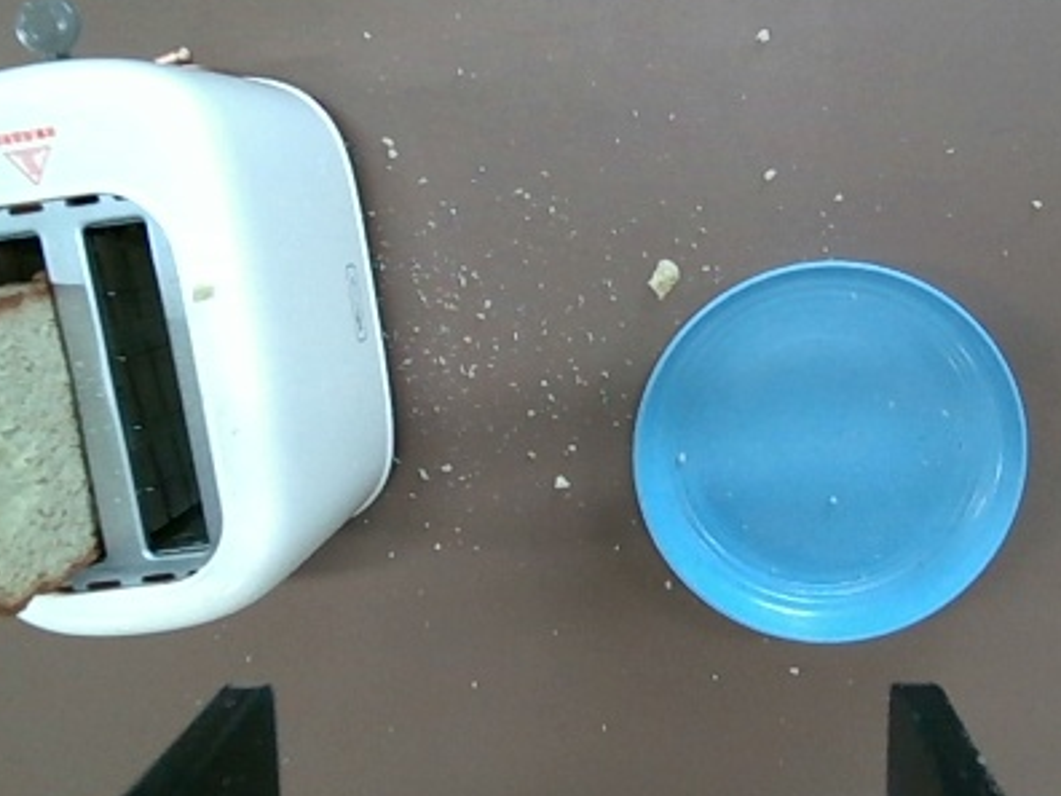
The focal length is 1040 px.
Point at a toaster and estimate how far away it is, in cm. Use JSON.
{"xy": [180, 196], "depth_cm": 37.8}
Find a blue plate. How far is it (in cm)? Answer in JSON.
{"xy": [831, 451], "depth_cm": 54.5}
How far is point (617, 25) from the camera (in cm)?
52.3
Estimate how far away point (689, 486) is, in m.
0.548
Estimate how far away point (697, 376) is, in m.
0.535
